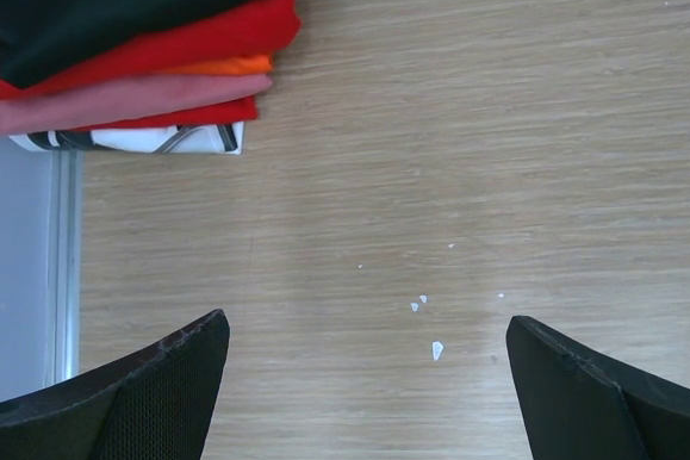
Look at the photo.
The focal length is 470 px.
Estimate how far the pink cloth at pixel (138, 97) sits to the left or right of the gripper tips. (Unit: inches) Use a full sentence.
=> Compared with the fingertips, the pink cloth at pixel (138, 97) sits off to the side by 7.7 inches left.
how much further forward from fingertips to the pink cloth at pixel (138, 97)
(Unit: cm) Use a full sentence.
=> The approach depth from the fingertips to the pink cloth at pixel (138, 97) is about 27.3 centimeters.
